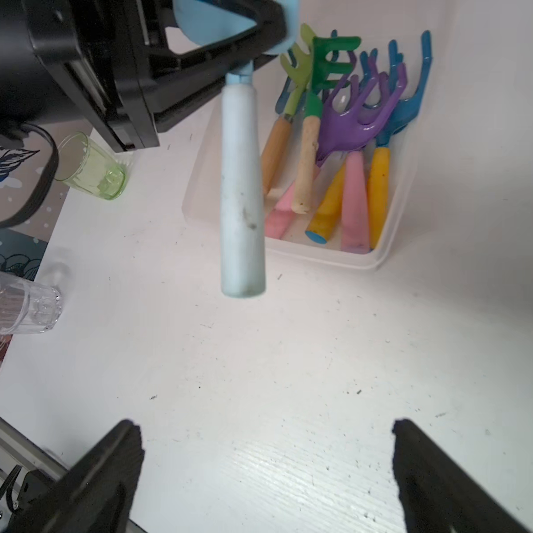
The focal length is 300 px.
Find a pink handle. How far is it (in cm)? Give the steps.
Pixel: (354, 209)
Endpoints: (355, 151), (355, 252)
Size in the image = 252 - 151 = 101 px
True size ≈ 9.9 cm
Distance = focal length · true size / size in the image = 300 · 9.9 / 101 = 29.4 cm
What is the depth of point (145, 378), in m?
0.366
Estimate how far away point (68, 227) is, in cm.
49.4
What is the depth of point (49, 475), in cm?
37.9
